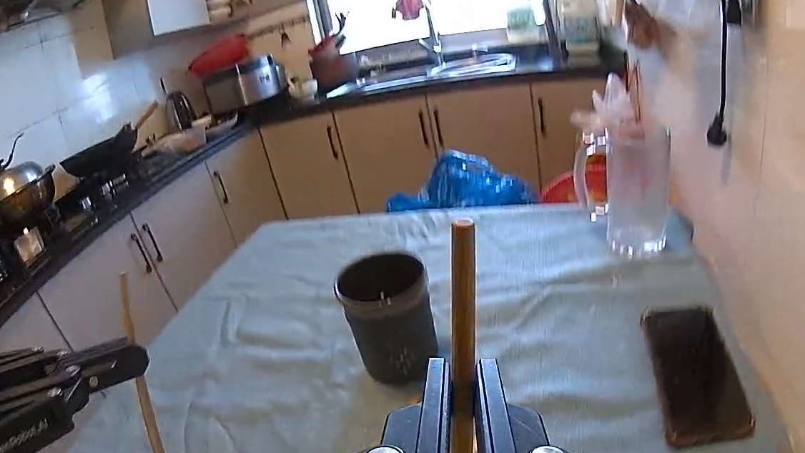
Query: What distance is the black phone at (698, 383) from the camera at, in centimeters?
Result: 32.5 centimeters
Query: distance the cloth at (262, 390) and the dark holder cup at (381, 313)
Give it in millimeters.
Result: 176 millimeters
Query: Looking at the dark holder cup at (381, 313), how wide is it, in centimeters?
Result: 7.1 centimeters
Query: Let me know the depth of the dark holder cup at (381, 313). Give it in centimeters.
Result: 34.8 centimeters
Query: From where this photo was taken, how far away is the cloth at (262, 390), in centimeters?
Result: 40.6 centimeters
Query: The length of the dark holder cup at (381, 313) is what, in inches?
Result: 4.8 inches
